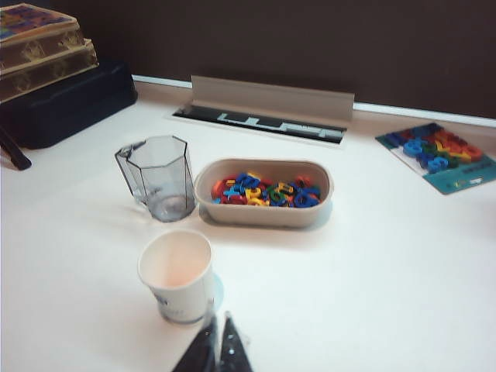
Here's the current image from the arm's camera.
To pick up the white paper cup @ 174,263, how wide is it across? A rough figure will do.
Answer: Approx. 7 centimetres
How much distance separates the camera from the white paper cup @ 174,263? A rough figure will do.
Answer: Approx. 38 centimetres
